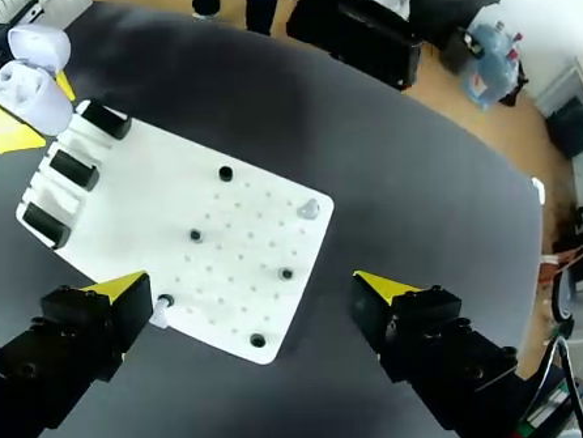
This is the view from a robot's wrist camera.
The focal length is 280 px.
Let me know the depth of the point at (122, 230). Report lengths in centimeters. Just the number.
21.1
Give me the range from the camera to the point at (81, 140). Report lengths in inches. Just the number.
8.6
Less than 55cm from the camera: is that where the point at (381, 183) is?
Yes
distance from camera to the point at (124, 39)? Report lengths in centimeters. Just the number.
26.5
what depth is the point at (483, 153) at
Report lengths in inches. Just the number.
12.7
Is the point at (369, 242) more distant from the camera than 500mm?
No
